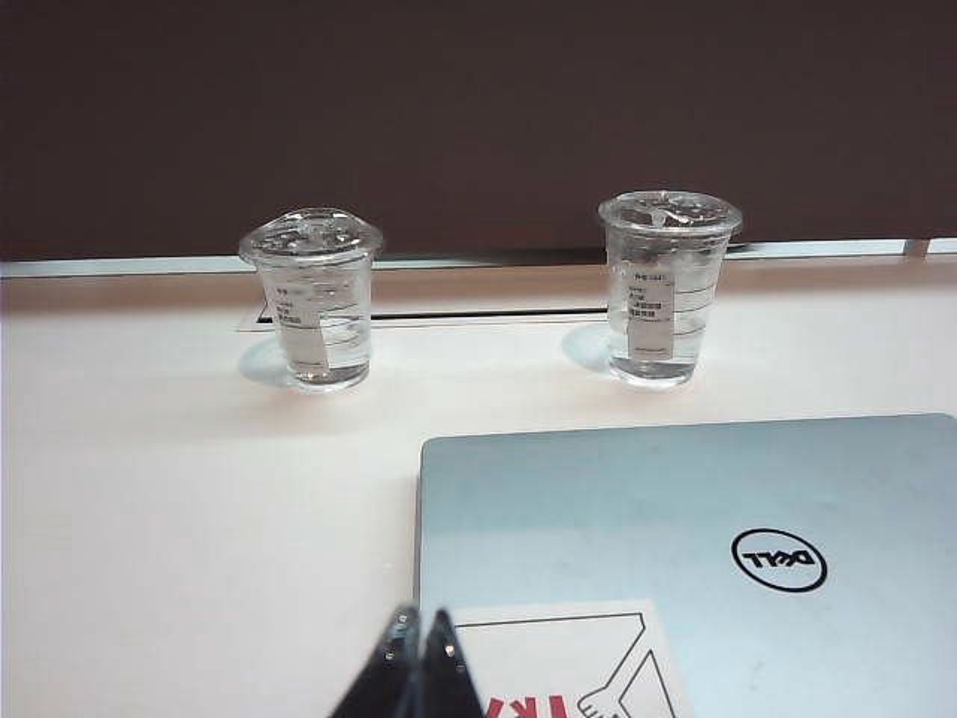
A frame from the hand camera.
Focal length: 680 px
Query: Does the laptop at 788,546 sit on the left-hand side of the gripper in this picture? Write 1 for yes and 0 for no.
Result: 0
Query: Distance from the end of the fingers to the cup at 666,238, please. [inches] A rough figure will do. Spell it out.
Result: fifteen inches
